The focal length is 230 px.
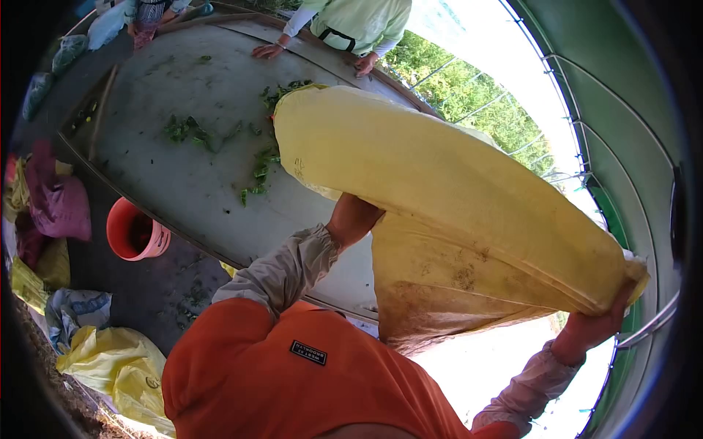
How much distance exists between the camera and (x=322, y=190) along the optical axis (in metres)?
0.623

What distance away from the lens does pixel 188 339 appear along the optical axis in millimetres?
169

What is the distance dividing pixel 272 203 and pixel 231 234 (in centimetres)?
16.1

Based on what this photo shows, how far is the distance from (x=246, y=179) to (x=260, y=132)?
18.4cm

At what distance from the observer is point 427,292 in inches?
12.53

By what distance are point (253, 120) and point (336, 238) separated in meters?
0.566

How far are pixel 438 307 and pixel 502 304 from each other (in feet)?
0.343

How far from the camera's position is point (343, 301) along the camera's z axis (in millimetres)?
707

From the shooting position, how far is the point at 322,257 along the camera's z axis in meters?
0.407

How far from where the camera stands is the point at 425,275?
0.316 meters

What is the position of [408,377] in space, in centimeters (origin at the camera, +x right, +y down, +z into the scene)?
(8.2, 20.7, 22.9)

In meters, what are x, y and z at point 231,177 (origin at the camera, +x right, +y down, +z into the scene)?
(-0.355, -0.127, 0.632)

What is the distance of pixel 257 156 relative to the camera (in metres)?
0.684

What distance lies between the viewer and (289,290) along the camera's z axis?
0.365m

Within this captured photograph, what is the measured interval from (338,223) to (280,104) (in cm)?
49.4

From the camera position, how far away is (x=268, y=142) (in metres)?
0.713

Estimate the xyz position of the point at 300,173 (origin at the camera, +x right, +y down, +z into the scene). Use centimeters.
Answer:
(-11.0, -11.1, 54.1)

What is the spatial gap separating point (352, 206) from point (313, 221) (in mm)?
293
